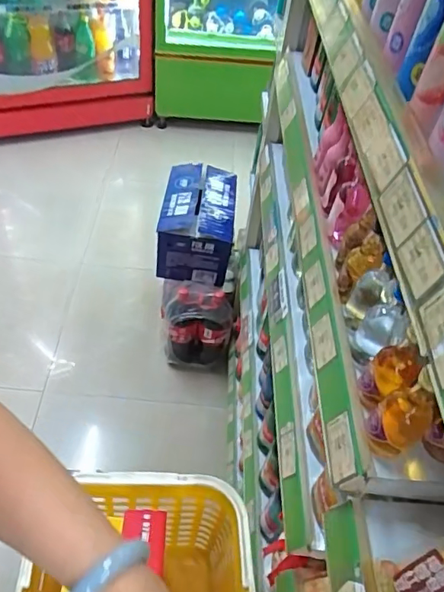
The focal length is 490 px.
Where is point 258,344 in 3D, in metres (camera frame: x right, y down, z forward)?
(0.083, 0.115, 1.152)

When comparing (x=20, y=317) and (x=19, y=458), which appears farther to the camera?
(x=20, y=317)

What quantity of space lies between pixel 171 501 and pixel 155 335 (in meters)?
1.277

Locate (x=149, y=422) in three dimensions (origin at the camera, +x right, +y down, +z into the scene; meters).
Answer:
(-0.233, 0.408, 1.552)

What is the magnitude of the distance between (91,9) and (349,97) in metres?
2.254

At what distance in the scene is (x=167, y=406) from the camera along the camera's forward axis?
1565 millimetres

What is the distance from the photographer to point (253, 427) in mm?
1018

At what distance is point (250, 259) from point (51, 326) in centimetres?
106.4

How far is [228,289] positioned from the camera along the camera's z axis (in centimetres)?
164.9

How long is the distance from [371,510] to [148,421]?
1195 millimetres

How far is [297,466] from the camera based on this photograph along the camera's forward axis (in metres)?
0.626

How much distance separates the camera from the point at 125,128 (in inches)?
105.41

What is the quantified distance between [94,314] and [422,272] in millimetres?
1875

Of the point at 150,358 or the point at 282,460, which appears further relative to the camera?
the point at 150,358

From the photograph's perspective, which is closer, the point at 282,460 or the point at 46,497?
the point at 46,497

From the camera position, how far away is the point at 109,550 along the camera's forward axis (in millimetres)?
306

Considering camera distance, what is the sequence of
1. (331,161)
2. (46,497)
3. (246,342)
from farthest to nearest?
(246,342)
(331,161)
(46,497)

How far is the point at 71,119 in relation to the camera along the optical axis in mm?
2565

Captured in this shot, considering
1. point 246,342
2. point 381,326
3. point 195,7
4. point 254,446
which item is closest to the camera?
point 381,326

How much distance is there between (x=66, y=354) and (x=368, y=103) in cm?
181.2

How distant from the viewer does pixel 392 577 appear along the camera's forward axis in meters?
0.362

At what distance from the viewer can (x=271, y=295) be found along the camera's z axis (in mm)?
871

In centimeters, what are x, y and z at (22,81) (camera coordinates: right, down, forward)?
(-95.6, -101.9, 237.2)
